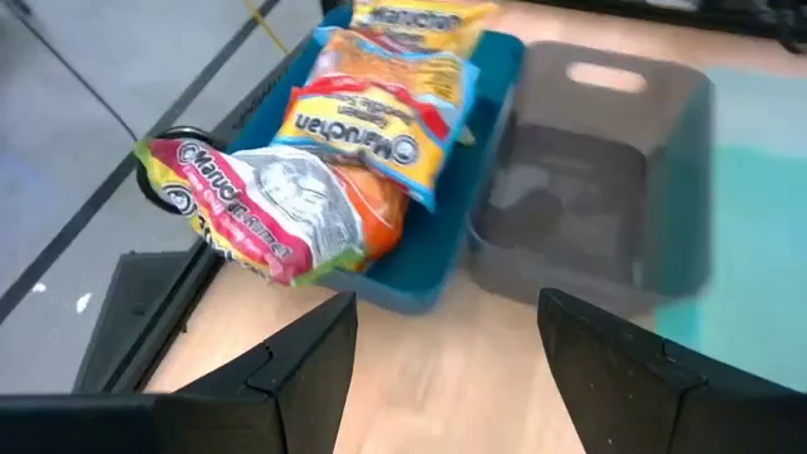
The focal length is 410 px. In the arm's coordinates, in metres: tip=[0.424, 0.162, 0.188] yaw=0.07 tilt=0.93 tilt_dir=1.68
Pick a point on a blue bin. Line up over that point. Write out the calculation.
Blue bin: at (430, 247)
Spot straight below the gripper: (437, 417)
Gap right in the image ≈ -0.001 m
Gap up in the image ≈ 0.123 m
Image right, in the arm's axes = (cos(yaw), sin(yaw)) = (cos(0.07), sin(0.07)) = (0.998, 0.070)
Image up, in the arm's axes = (-sin(yaw), cos(yaw)) = (-0.070, 0.998)
Move = gap right * image right + gap up * image up = -0.001 * (0.998, 0.070) + 0.123 * (-0.070, 0.998) = (-0.010, 0.123) m
Goal = tip + move = (0.424, 0.162) + (-0.010, 0.123) = (0.414, 0.285) m
Length of the move = sqrt((-0.010)^2 + 0.123^2) = 0.123 m
Already lined up (within 0.02 m)? 0.123 >= 0.02, so no
